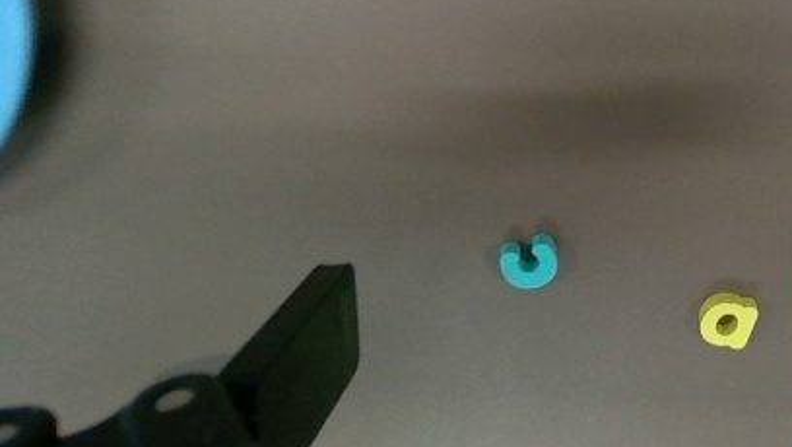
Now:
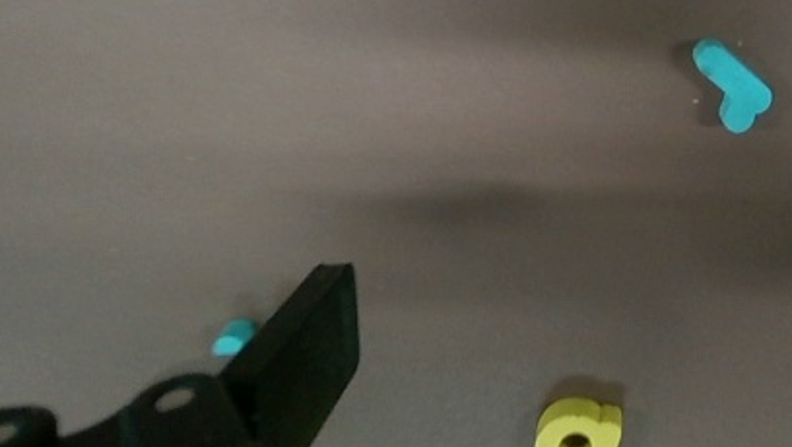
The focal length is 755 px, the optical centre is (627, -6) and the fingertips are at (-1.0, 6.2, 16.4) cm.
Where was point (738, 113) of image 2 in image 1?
out of view
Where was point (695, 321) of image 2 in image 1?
out of view
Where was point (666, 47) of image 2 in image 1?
out of view
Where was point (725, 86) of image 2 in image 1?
out of view
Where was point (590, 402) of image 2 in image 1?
[736, 295]
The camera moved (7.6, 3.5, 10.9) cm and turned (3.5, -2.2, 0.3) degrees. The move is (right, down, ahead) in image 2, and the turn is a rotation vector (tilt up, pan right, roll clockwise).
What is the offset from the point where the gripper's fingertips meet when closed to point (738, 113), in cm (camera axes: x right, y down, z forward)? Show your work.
Same point in image 1: out of view, so can't triangulate
Estimated depth ≈ 20.6 cm
Right of the camera = (x - centre x) * depth / focal length = (738 - 627) * 20.6 / 755 = 3.0 cm
Down from the camera = (y - centre y) * depth / focal length = (113 - (-6)) * 20.6 / 755 = 3.2 cm
From the fingertips = (right, down, depth) - fingertips = (3.0, 3.2, 20.6) - (-1.0, 6.2, 16.4) = (4.0, -3.0, 4.2) cm
Would closing now pinch that exact spot? no
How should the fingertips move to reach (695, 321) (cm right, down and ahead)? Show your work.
Same point in image 1: out of view, so can't triangulate
Estimated depth ≈ 22.7 cm
Right of the camera = (x - centre x) * depth / focal length = (695 - 627) * 22.7 / 755 = 2.0 cm
Down from the camera = (y - centre y) * depth / focal length = (321 - (-6)) * 22.7 / 755 = 9.8 cm
From the fingertips = (right, down, depth) - fingertips = (2.0, 9.8, 22.7) - (-1.0, 6.2, 16.4) = (3.0, 3.6, 6.3) cm
Would closing now pinch that exact spot? no
